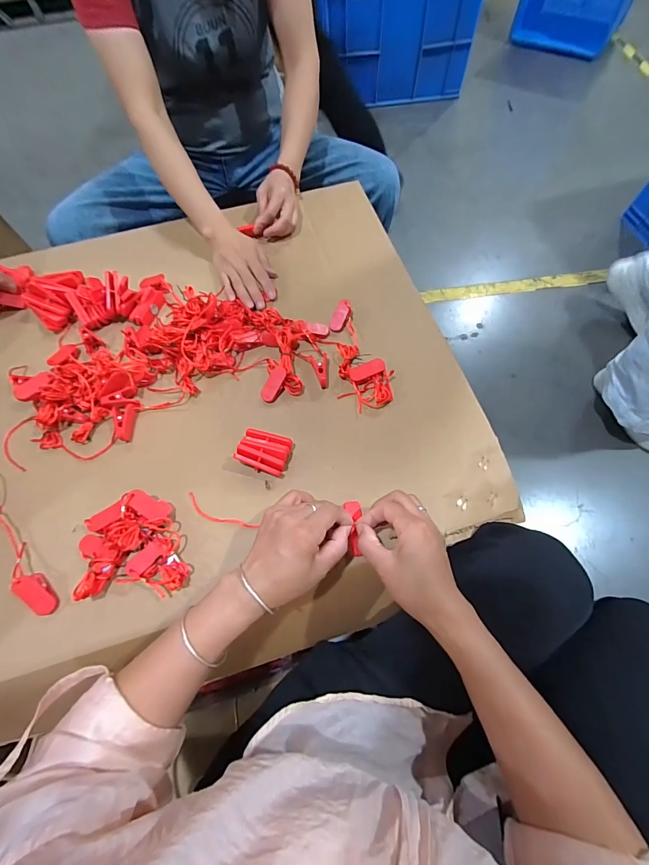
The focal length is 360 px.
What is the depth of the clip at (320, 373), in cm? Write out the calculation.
Edge pixels: (323, 353), (323, 389)
Physical size ≈ 4.9 cm
Size in the image = 389 − 353 = 36 px
Distance from the camera = focal length × physical size ÷ size in the image = 360 × 4.9 ÷ 36 = 49.0 cm
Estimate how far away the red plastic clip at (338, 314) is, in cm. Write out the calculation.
Edge pixels: (348, 300), (332, 332)
Physical size ≈ 5.2 cm
Size in the image = √((348 − 332)² + (332 − 300)²) = 36 px
Distance from the camera = focal length × physical size ÷ size in the image = 360 × 5.2 ÷ 36 = 52.0 cm
